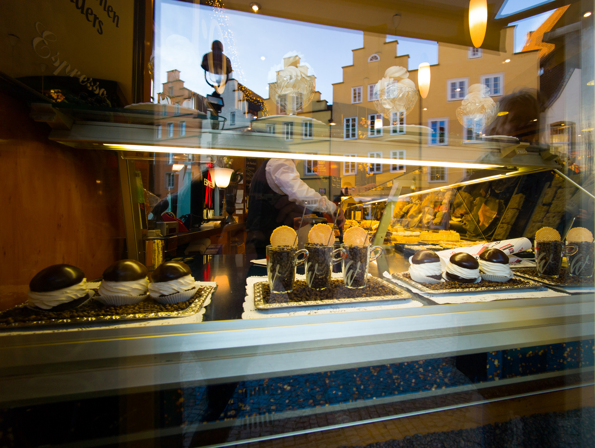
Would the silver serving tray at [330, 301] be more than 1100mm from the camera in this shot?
No
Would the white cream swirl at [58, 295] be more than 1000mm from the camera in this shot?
No
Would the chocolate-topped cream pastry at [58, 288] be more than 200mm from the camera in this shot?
Yes
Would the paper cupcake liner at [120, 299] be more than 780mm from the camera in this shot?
No
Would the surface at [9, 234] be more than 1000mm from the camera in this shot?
No
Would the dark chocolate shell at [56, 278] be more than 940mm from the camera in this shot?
No
